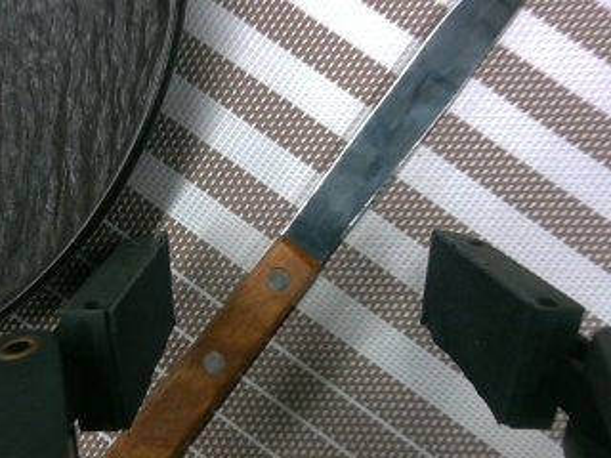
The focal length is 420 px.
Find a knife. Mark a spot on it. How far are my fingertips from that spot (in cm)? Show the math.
Where the fingertips would meet: at (302, 256), depth: about 11.4 cm
Knife: at (197, 384), depth: about 11.3 cm
Forward = object depth - fingertip depth = 11.3 - 11.4 = -0.1 cm
Right of the fingertips: about -2.9 cm
Down from the fingertips: about 3.5 cm
Distance = sqrt(forward^2 + right^2 + down^2) = sqrt((-0.1)^2 + (-2.9)^2 + 3.5^2) = 4.5 cm
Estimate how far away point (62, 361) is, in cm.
6.1
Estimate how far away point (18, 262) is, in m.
0.11
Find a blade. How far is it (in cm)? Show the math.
Pixel: (459, 42)
Opposite edges: (382, 103), (423, 133)
Apparent size = sqrt((423 - 382)^2 + (133 - 103)^2) = 51 px
Real size: about 1.4 cm
Distance = focal length * real size / apparent size = 420 * 1.4 / 51 = 11.5 cm
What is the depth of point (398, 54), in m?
0.12
